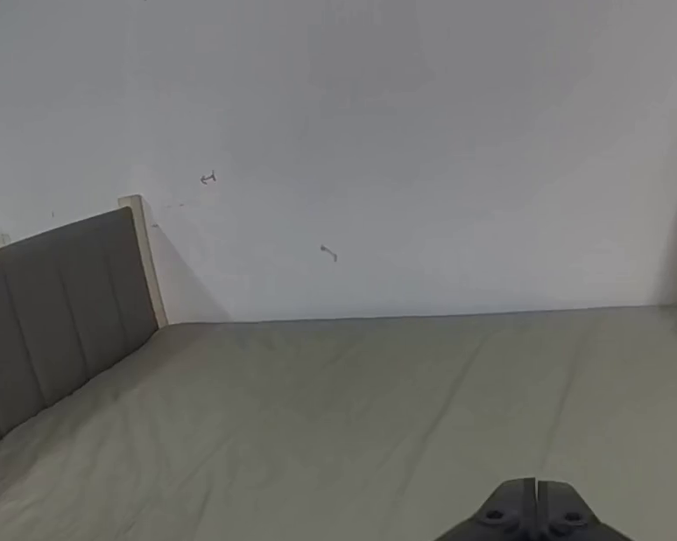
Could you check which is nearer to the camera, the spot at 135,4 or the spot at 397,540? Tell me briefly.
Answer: Looks like the spot at 397,540.
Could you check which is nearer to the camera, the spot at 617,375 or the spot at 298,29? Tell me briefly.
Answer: Looks like the spot at 617,375.
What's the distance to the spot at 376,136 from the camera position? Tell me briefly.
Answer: Close to 117.0 cm.
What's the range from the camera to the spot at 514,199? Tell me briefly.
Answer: It's 108.7 cm away.
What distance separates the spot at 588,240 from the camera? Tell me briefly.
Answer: 104.5 cm, roughly.
